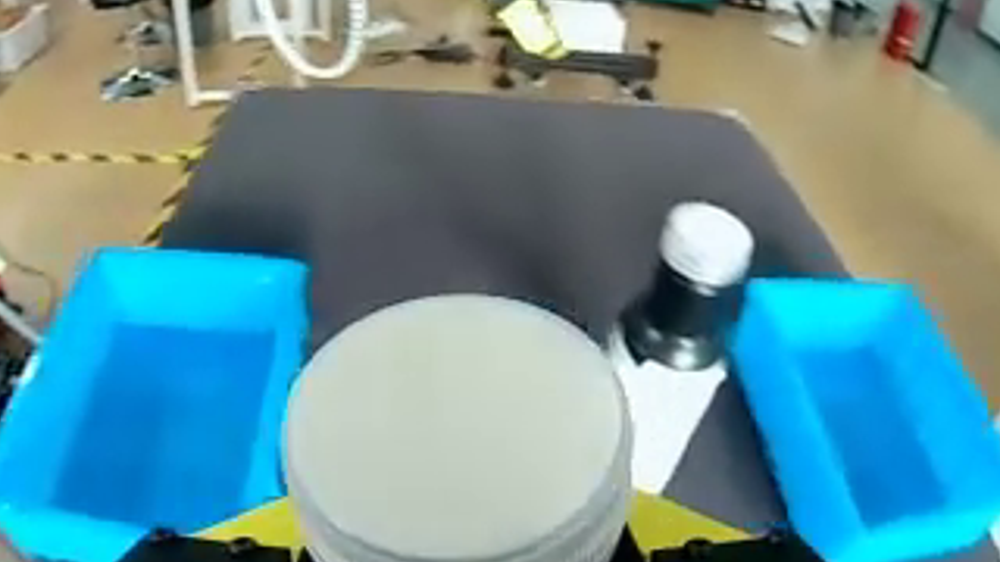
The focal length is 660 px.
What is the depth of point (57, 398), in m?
0.36
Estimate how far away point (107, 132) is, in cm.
206.6
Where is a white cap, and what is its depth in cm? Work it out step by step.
Pixel: (707, 241)
Endpoints: (665, 223), (749, 265)
Span in pixels = √((749 − 665)² + (265 − 223)²) = 94 px
Physical span ≈ 4.6 cm
Distance from the camera = focal length × physical span ÷ span in pixels = 660 × 4.6 ÷ 94 = 32.3 cm
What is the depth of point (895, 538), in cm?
32.4
